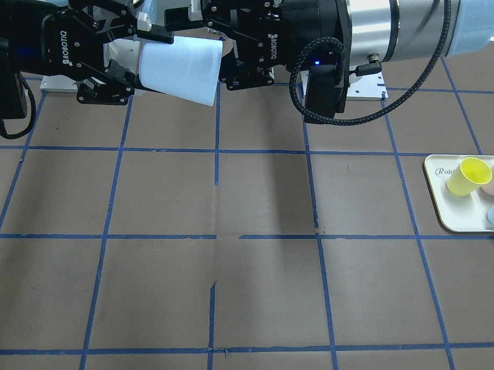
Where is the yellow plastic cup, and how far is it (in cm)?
(471, 173), 91.9 cm
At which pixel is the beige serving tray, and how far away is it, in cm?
(470, 212), 90.9 cm
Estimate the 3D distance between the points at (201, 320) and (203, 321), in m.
0.005
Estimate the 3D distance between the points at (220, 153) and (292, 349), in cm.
49.2
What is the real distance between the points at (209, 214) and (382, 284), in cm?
41.9
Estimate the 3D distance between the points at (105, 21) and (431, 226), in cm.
82.4
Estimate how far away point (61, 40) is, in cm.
38.9
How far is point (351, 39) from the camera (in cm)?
36.3
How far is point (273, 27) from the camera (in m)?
0.37
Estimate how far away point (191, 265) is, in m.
0.82
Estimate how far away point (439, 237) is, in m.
0.87
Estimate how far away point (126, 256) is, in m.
0.83
